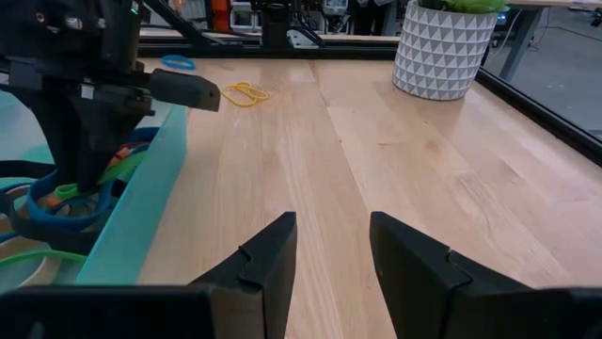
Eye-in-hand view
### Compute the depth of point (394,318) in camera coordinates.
0.085 metres.

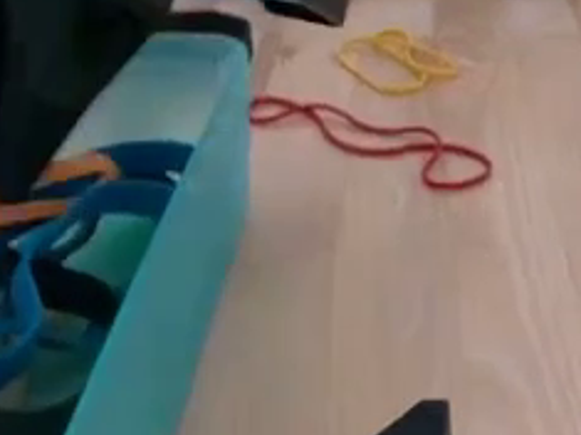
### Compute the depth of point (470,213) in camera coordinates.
0.342 metres.

